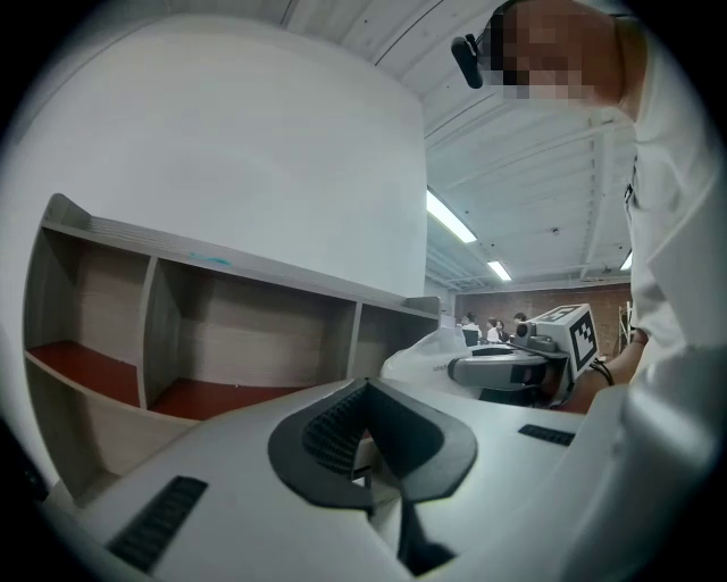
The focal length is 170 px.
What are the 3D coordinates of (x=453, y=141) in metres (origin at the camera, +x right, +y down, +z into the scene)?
(0.846, -1.391, 1.183)

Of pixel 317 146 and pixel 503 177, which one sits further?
pixel 503 177

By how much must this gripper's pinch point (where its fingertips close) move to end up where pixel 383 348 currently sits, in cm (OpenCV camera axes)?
(5.2, 11.7, 37.6)

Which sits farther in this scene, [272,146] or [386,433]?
[272,146]

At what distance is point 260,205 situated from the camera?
329 millimetres

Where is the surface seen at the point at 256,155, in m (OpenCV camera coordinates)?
(-0.264, -0.336, 0.318)

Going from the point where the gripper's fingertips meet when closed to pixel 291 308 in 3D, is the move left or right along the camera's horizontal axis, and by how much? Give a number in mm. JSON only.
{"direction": "left", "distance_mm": 164}

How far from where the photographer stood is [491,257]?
10.641ft

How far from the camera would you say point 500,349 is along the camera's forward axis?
17.9 cm

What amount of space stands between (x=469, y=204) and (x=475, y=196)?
0.179 meters

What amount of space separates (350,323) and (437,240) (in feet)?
10.860

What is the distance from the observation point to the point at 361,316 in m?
0.449

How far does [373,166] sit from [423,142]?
0.543 meters

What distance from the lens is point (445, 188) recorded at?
70.65 inches

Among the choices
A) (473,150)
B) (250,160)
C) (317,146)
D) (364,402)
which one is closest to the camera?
(364,402)

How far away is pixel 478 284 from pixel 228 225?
531.7 cm

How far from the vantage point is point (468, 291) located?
4617 millimetres

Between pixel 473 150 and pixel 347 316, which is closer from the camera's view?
pixel 347 316

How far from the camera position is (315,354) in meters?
0.378

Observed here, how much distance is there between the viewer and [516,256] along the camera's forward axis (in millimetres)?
2883

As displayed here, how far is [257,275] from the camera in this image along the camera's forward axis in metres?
0.212

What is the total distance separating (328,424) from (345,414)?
1.6cm

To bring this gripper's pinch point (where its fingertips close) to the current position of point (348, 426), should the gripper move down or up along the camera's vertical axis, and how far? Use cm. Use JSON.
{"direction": "down", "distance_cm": 2.4}

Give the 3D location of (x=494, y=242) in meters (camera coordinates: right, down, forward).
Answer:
(2.455, -0.895, 2.676)

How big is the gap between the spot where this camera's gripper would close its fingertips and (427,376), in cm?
7.3

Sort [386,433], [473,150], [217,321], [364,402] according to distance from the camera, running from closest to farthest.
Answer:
1. [386,433]
2. [364,402]
3. [217,321]
4. [473,150]

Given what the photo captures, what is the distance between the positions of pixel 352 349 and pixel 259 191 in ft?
1.302
